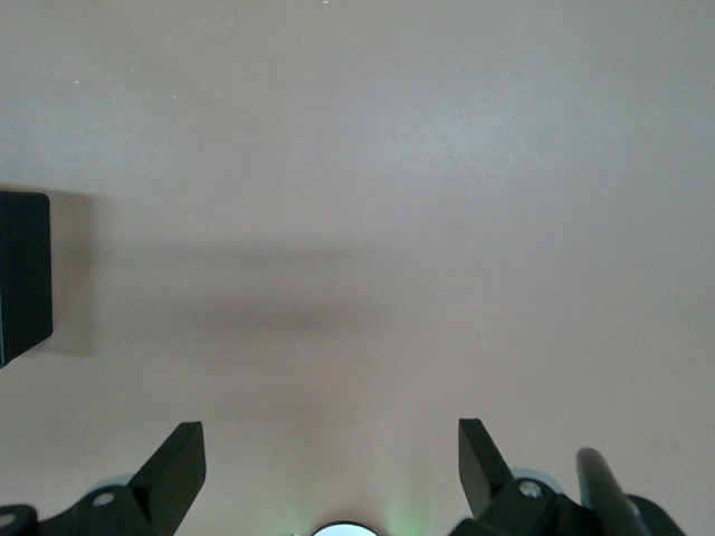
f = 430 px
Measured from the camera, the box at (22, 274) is 0.581 metres away.
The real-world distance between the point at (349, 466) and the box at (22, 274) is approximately 0.546 metres.
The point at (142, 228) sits 0.628 metres from the camera.
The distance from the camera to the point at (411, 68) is 0.572 metres.
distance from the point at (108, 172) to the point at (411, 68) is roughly 0.450 metres
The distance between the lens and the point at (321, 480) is 0.691 metres.
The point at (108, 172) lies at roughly 0.615 metres from the camera.
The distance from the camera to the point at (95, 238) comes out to 0.634 metres.
